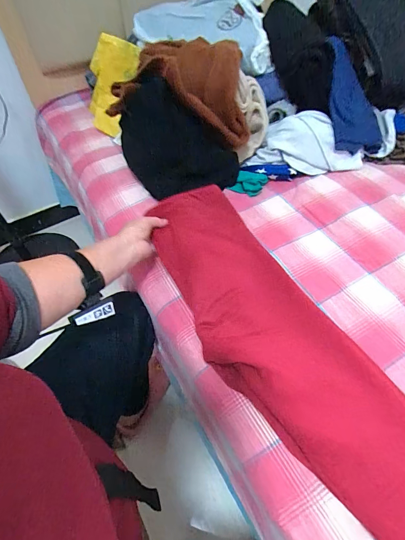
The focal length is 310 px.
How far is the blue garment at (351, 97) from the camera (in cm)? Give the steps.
Opposite edges: (335, 36), (352, 155)
Real size: about 28.4 cm
Size in pixels = sqrt((352 - 335)^2 + (155 - 36)^2) = 120 px
Depth = focal length * real size / size in pixels = 310 * 28.4 / 120 = 73.4 cm
